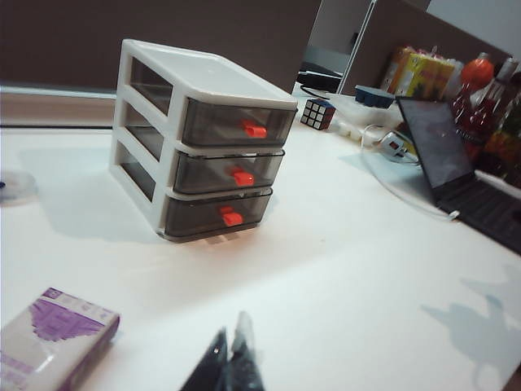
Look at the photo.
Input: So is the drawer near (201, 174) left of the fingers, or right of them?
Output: left
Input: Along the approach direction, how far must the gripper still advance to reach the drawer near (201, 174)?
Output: roughly 25.4 cm
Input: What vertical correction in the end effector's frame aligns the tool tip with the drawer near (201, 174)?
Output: down by 7.4 cm
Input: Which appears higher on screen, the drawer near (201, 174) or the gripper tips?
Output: the drawer near (201, 174)
